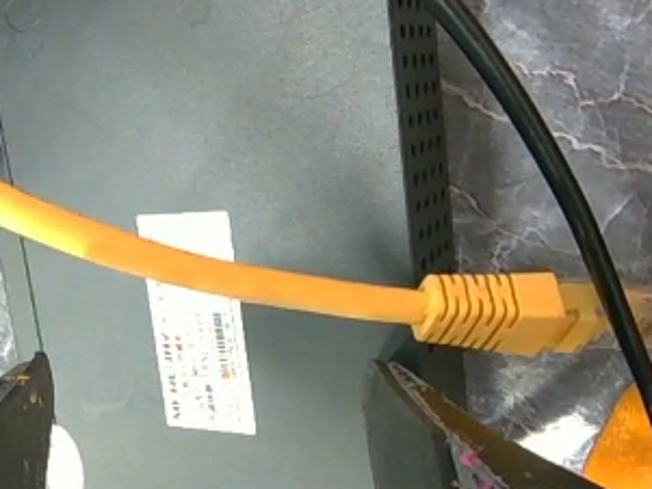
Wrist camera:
measured depth of the point at (520,327)	13.4 centimeters
farthest of the point at (380,59) and the point at (126,109)	the point at (126,109)
range to the point at (139,102)	16.2 centimeters
the point at (436,239) range from camera	15.8 centimeters
farther of the point at (183,239) and the point at (462,327)	the point at (183,239)
